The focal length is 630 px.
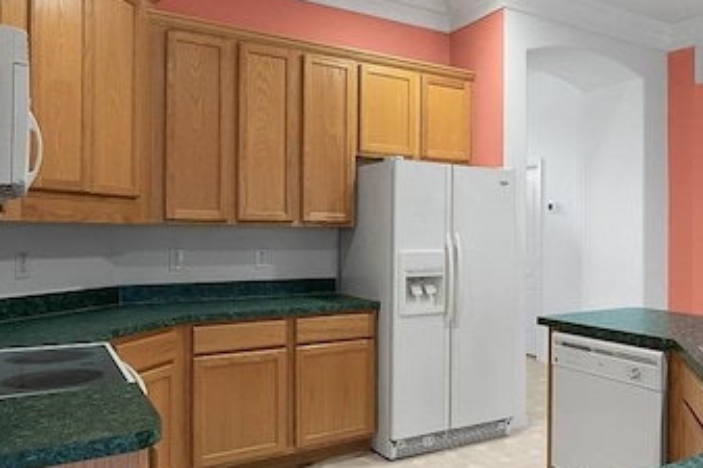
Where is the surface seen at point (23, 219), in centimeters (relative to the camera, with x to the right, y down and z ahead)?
(-120, -6, 257)

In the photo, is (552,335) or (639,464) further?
(552,335)

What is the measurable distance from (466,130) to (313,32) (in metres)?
1.17

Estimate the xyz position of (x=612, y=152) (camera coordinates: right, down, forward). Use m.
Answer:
(2.16, -0.67, 4.95)

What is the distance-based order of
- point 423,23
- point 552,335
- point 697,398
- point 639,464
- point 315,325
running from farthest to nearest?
point 423,23
point 315,325
point 552,335
point 639,464
point 697,398

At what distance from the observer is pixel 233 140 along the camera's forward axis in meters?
3.54

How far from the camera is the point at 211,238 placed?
383 cm

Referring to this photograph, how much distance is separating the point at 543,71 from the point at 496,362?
2.51m

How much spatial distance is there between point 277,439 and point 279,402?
0.64 feet

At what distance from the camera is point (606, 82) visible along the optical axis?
4878 millimetres

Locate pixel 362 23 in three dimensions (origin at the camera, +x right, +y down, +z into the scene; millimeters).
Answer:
(98, -1401, 4223)

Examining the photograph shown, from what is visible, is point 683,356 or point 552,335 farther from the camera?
point 552,335

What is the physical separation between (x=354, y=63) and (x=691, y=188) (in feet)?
9.11

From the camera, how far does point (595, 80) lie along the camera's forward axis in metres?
4.90

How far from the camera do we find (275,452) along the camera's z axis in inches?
134

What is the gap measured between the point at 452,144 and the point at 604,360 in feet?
6.23

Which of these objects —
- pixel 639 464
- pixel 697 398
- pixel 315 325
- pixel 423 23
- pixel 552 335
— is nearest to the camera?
pixel 697 398

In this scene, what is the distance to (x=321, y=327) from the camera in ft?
11.5

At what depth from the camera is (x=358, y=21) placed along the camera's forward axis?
421 centimetres

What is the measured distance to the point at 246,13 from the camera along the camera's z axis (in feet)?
12.8

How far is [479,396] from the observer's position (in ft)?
12.3

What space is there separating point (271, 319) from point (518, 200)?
5.46ft

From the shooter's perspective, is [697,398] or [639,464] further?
[639,464]
